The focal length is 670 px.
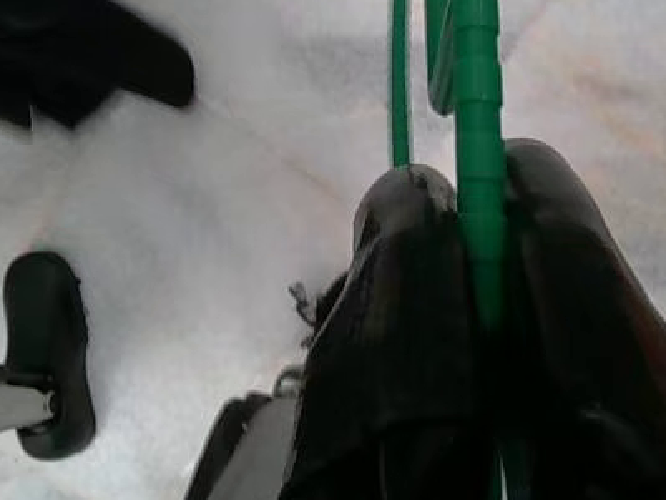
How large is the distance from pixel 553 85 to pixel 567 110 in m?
0.026

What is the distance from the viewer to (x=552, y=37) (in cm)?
59.5

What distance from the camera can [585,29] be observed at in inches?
23.32

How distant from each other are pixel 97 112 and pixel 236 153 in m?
0.133

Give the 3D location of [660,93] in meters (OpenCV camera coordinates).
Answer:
(0.303, -0.144, 0.588)

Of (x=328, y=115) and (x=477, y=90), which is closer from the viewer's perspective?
(x=477, y=90)

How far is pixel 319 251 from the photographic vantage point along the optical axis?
620 millimetres

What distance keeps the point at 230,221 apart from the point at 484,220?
0.565 metres

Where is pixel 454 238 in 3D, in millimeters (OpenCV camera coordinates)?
(12, -1, 68)

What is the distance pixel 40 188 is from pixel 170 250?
5.23 inches

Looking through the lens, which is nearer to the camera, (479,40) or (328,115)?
(479,40)

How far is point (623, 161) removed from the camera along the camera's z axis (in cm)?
59.5

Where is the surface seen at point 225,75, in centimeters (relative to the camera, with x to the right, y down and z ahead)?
(-9.9, -16.1, 61.3)

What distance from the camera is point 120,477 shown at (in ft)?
2.157

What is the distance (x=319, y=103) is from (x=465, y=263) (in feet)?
1.837

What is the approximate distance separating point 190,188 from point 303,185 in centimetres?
10.4

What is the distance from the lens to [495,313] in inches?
2.67

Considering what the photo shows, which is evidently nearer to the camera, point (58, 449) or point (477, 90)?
point (477, 90)

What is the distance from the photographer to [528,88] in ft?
1.964

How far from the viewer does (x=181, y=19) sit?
61.3 cm

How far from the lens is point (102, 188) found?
63.2 centimetres
